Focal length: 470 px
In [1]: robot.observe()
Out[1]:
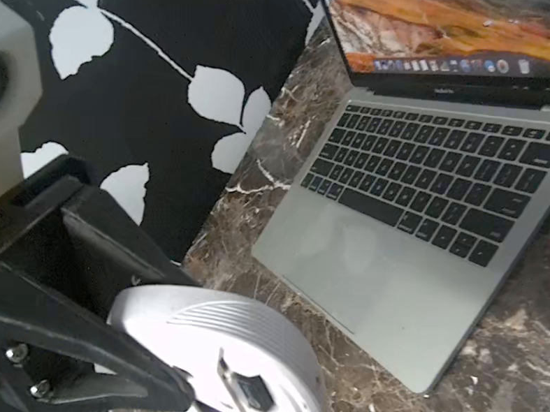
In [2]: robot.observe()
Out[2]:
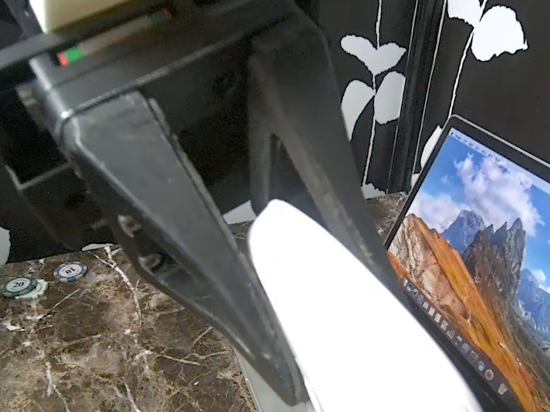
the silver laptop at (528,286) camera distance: 0.42 m.
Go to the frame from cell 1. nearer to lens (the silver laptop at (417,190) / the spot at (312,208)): The silver laptop at (417,190).
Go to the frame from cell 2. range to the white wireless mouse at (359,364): 0.09 m.
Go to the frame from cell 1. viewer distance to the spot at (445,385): 0.30 m.
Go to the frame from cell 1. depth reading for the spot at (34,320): 0.14 m.
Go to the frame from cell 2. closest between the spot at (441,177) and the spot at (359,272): The spot at (359,272).
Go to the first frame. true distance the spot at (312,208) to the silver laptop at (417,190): 0.14 m.
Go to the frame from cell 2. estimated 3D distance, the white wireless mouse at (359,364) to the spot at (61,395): 0.45 m.
